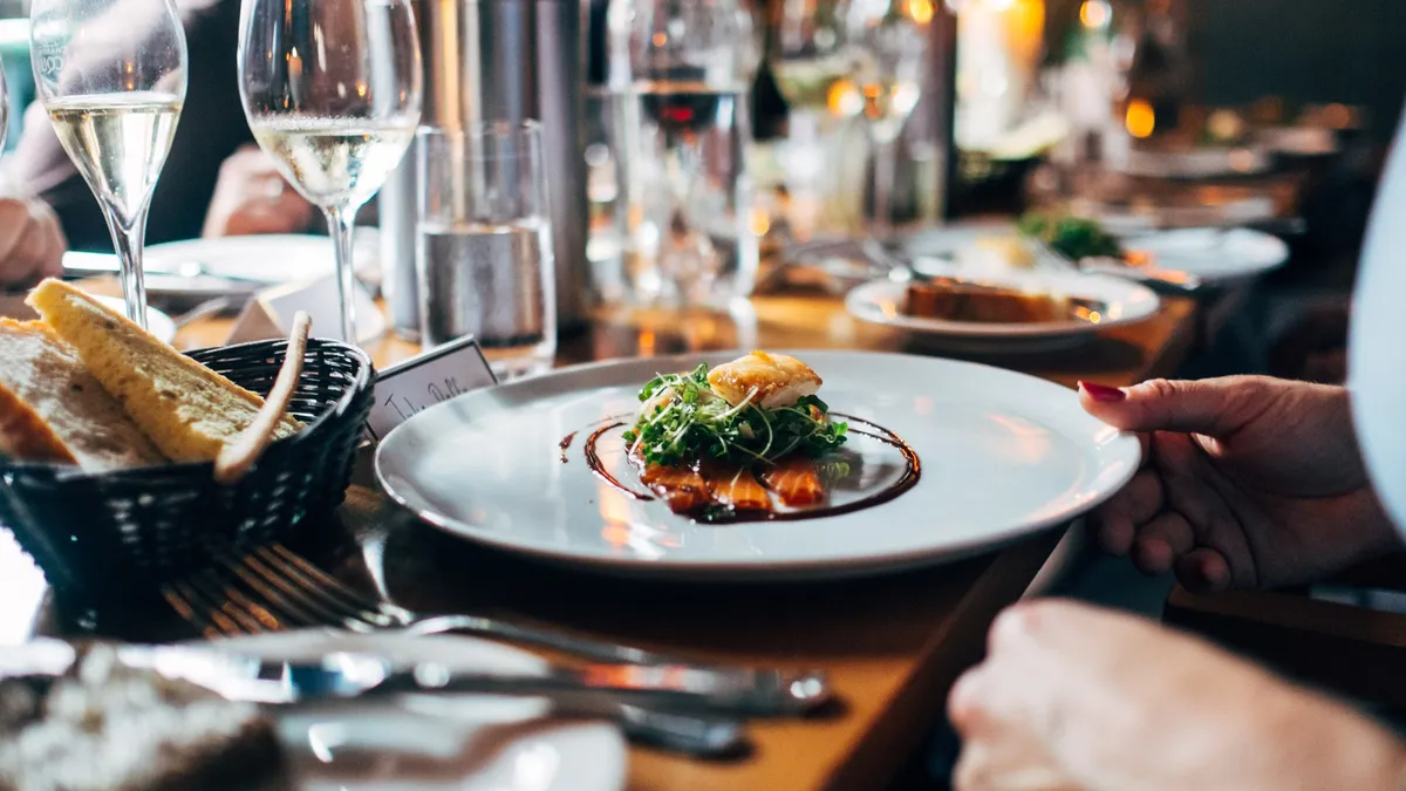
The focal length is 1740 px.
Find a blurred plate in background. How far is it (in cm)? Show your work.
Location: (234, 261)
Edge pixels: (66, 271), (379, 253)
Size in pixels = sqrt((379 - 66)**2 + (271 - 253)**2) = 314 px
Real size ~ 19.0 cm
Depth = focal length * real size / size in pixels = 1740 * 19.0 / 314 = 105.3 cm
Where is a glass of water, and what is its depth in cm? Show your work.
Location: (487, 245)
Edge pixels: (471, 127), (505, 377)
Size in pixels = sqrt((505 - 471)**2 + (377 - 127)**2) = 252 px
Real size ~ 12.7 cm
Depth = focal length * real size / size in pixels = 1740 * 12.7 / 252 = 87.7 cm
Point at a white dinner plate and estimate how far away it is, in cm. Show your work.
Location: (600, 526)
Edge pixels: (381, 482), (1134, 464)
Size in pixels = sqrt((1134 - 381)**2 + (482 - 464)**2) = 753 px
Real size ~ 28.1 cm
Depth = focal length * real size / size in pixels = 1740 * 28.1 / 753 = 64.9 cm
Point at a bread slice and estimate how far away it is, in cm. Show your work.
Location: (152, 376)
Edge pixels: (34, 292), (275, 438)
Size in pixels = sqrt((275 - 34)**2 + (438 - 292)**2) = 282 px
Real size ~ 9.7 cm
Depth = focal length * real size / size in pixels = 1740 * 9.7 / 282 = 59.9 cm
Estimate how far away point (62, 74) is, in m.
0.683
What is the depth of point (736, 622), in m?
0.552
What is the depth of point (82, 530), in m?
0.532
